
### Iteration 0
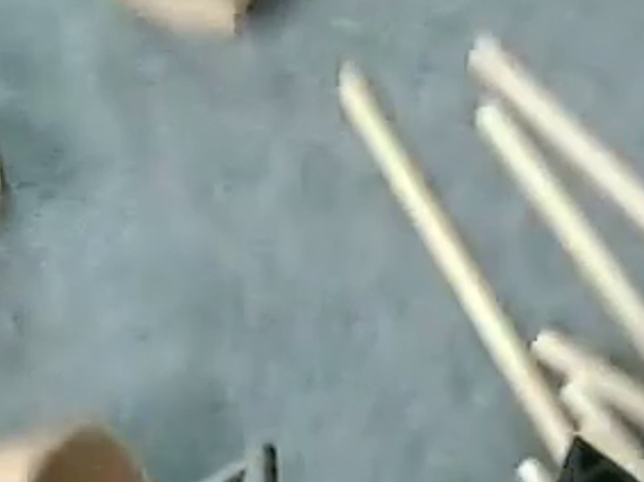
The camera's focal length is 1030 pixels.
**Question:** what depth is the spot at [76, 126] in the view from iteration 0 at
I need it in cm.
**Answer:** 29.7


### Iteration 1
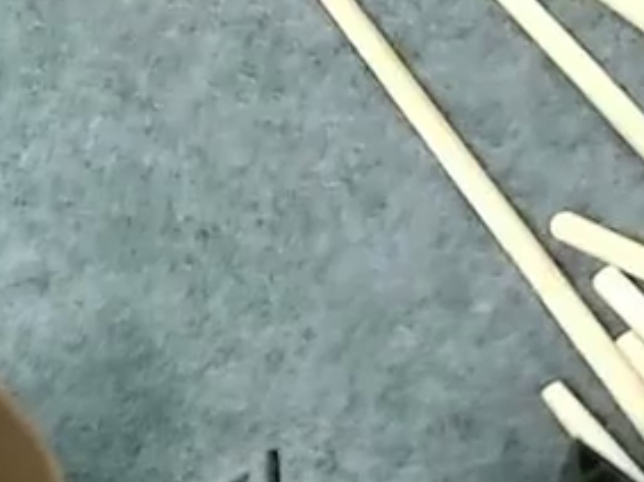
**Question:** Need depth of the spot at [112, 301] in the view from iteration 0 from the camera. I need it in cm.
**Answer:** 27.8

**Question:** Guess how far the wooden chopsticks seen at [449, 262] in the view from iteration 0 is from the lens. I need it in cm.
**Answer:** 26.3

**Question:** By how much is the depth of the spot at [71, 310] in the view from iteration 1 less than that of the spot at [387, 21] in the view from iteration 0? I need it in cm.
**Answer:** 7.9

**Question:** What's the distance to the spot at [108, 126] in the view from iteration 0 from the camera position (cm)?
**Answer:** 29.5

